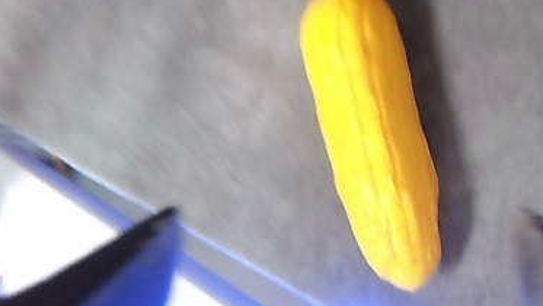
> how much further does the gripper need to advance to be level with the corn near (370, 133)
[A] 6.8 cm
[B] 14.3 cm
[B] 14.3 cm
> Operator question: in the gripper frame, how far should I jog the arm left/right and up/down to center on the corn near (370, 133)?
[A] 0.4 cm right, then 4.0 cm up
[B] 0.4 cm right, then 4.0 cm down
[B] 0.4 cm right, then 4.0 cm down
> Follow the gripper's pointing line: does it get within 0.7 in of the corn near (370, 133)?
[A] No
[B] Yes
[A] No
